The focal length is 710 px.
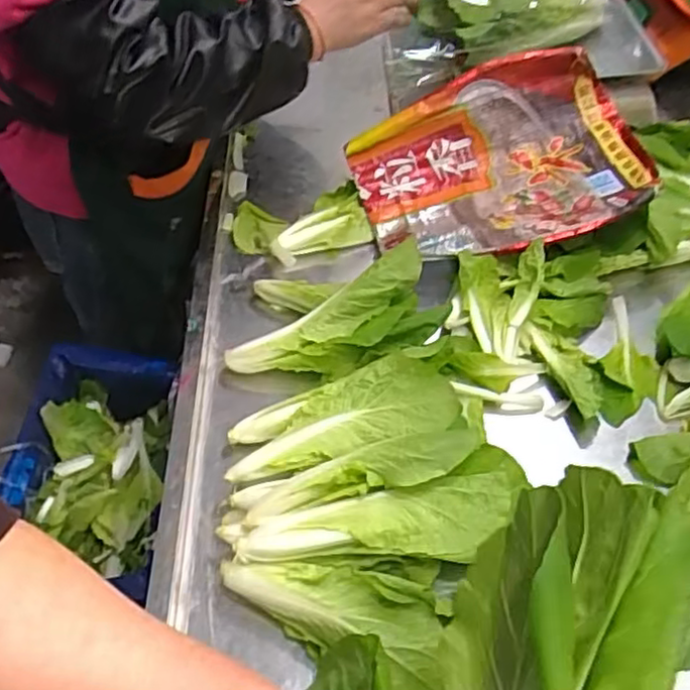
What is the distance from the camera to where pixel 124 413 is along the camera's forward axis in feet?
3.406

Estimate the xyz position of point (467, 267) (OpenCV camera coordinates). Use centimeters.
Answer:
(12.1, -7.6, 70.4)

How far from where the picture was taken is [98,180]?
0.842m

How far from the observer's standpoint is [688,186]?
0.796m

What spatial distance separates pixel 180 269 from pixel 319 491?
0.427 m

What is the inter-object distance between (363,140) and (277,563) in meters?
0.490

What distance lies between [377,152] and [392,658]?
0.553 metres

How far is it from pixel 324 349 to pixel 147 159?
1.042 ft

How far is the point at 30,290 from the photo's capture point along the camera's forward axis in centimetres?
194.8

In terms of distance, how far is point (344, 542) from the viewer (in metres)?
0.534

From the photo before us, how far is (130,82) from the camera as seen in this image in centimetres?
65.0

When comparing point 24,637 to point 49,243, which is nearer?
point 24,637

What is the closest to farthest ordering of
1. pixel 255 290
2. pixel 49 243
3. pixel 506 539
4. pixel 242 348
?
pixel 506 539, pixel 242 348, pixel 255 290, pixel 49 243

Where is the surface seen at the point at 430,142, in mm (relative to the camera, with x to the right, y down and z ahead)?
(99, -235, 826)

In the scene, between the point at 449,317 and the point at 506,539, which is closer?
the point at 506,539

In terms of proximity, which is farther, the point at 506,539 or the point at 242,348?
the point at 242,348

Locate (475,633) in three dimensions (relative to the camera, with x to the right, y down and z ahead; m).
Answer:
(0.060, 0.131, 0.324)

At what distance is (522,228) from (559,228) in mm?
38

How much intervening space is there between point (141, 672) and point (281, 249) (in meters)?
0.527

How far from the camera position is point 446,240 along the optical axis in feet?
2.478

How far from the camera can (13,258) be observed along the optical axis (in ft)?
6.679

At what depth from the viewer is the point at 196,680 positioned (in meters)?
0.305

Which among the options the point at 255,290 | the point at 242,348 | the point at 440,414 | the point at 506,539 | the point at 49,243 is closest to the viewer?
the point at 506,539
